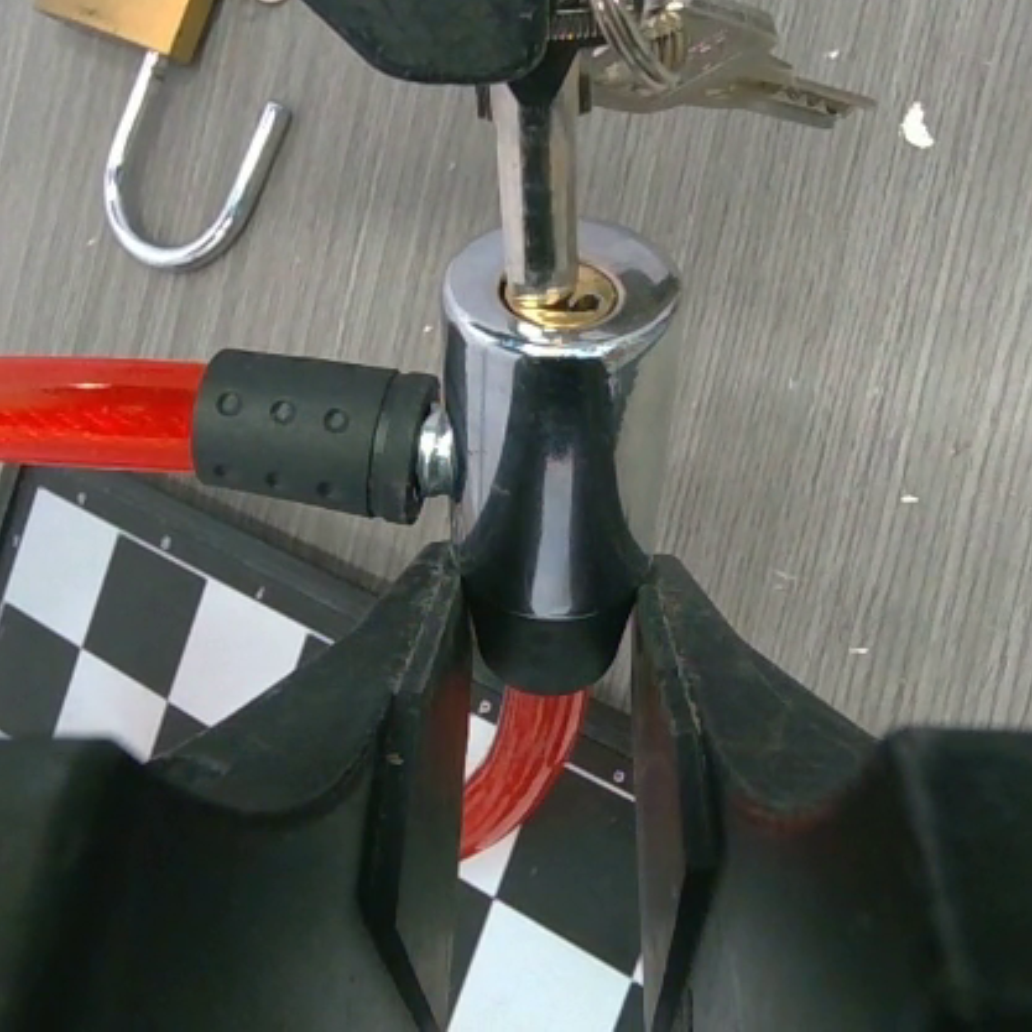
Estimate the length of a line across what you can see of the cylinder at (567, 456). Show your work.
Physical size ≈ 2.1 cm
Opposite edges: (459, 456), (664, 456)
Size in the image = 664 − 459 = 205 px
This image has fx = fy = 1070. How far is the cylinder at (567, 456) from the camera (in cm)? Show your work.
Distance = focal length × physical size / size in the image = 1070 × 2.1 / 205 = 11.0 cm
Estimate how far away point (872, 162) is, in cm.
24.2
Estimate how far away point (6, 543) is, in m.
0.32
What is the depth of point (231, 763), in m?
0.07
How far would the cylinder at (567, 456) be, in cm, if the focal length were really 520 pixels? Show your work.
Distance = focal length × physical size / size in the image = 520 × 2.1 / 205 = 5.3 cm
